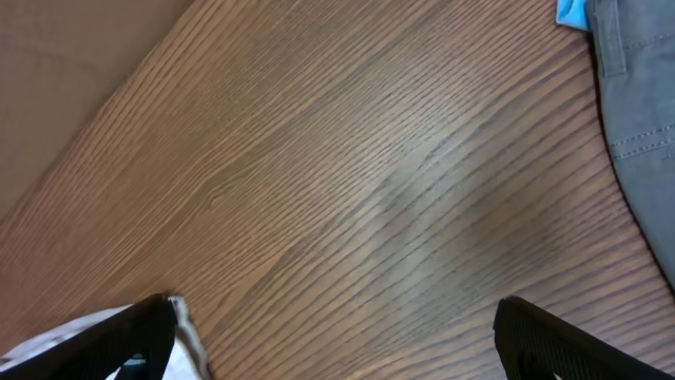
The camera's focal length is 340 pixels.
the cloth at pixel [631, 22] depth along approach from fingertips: 6.4in
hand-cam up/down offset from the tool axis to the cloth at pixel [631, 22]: Up by 3.0in
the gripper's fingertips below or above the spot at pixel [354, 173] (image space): Below
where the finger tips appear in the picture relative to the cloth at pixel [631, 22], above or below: Below
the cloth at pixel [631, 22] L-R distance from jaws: Right by 7.1in
